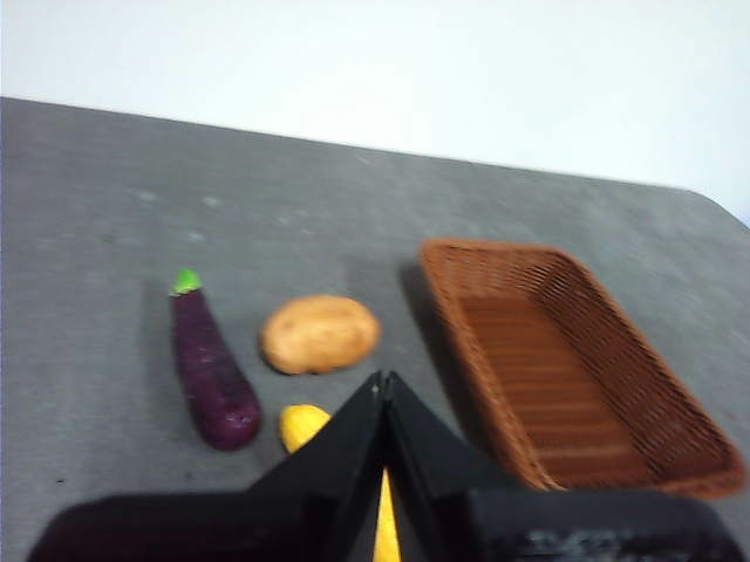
**Question:** Is the eggplant neither right of the centre nor in the exact middle of the photo?
**Answer:** yes

**Question:** If you stood behind the camera looking the way it points, which hand would be on the side of the eggplant: right or left?
**Answer:** left

